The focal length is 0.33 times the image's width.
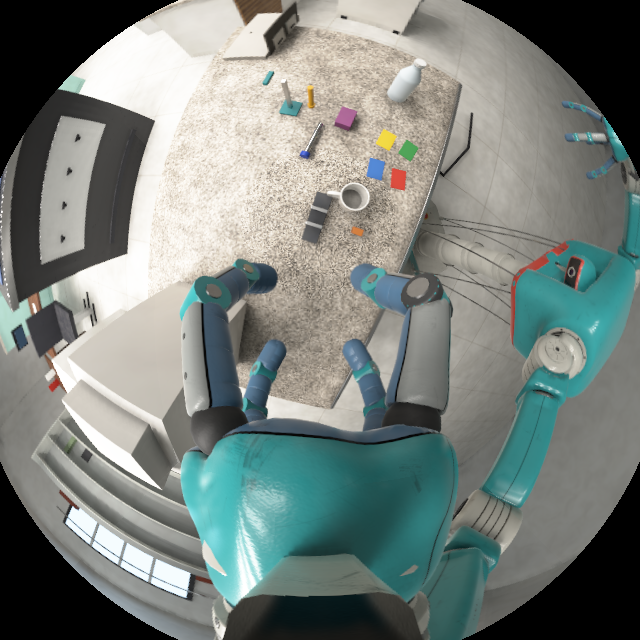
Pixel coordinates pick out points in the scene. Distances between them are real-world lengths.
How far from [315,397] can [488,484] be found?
829mm

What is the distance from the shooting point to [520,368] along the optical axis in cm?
204.7

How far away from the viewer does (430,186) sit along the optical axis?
526mm

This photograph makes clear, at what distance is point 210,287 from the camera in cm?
6.2

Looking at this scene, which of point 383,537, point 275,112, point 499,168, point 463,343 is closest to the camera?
point 383,537

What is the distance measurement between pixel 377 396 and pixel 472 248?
3.029ft

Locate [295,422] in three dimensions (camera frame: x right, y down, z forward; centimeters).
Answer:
(-0.4, 1.9, 3.5)

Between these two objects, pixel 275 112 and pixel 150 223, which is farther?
pixel 150 223

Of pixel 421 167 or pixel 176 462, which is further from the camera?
pixel 421 167

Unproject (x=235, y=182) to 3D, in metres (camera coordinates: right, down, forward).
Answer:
(-0.270, -0.439, 0.536)

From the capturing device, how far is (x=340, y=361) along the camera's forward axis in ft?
2.741

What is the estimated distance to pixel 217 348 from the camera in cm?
5.2

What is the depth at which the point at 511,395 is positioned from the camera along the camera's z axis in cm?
231.3

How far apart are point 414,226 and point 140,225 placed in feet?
6.836

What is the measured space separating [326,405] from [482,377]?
2.326 metres

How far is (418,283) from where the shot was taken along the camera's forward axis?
0.210 ft

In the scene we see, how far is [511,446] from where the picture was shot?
0.163 meters

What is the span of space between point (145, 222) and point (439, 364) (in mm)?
2144

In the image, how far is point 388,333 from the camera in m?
1.738

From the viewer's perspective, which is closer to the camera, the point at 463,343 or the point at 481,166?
the point at 481,166

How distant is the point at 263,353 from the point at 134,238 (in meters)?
2.175

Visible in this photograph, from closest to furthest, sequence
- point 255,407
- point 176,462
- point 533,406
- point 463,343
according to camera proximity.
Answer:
point 255,407
point 533,406
point 176,462
point 463,343

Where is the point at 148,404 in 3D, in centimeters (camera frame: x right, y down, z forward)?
(-29.4, 14.5, 25.6)
